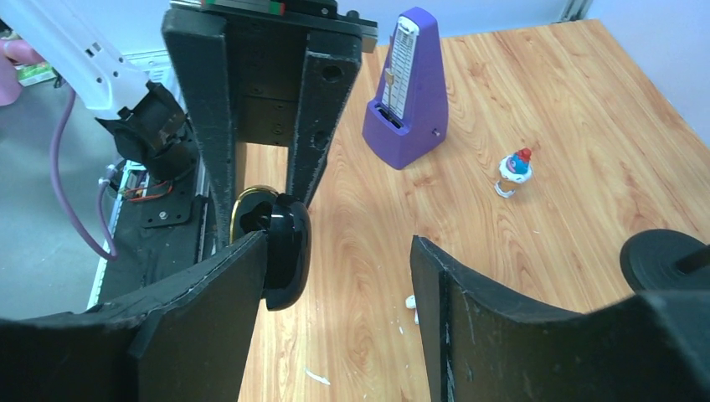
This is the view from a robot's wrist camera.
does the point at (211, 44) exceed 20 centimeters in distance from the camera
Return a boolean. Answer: False
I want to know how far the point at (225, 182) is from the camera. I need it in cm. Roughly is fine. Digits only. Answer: 16
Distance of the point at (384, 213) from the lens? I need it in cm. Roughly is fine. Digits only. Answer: 49
